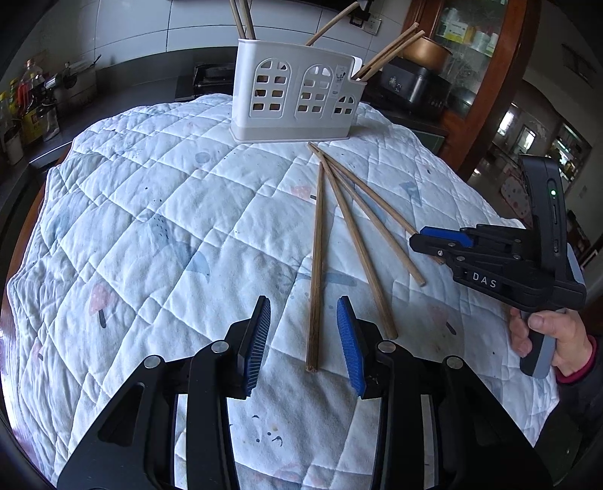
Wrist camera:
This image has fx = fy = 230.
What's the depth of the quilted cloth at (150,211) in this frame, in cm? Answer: 18.2cm.
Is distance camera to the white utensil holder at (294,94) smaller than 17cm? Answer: Nope.
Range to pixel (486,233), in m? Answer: Around 0.182m.
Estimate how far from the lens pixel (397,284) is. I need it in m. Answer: It's 0.185m away.
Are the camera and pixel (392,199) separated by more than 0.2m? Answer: Yep.
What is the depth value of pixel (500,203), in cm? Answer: 253.6cm from the camera.
